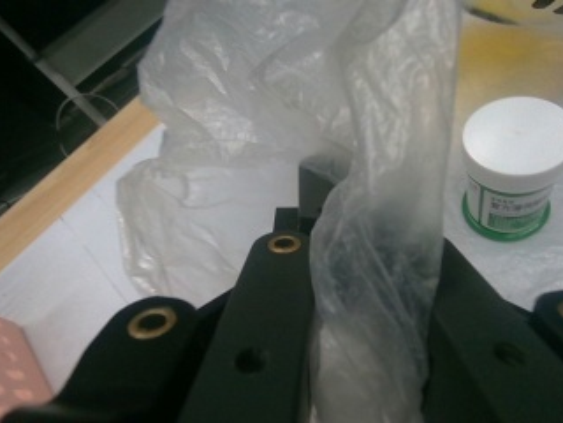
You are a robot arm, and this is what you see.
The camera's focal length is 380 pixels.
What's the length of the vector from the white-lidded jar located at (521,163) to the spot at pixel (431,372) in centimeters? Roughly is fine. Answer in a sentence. It's about 10 cm.
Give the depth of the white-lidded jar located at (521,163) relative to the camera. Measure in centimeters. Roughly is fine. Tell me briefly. About 13 cm from the camera.
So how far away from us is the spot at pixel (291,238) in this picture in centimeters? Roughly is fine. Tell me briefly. Around 9 cm.
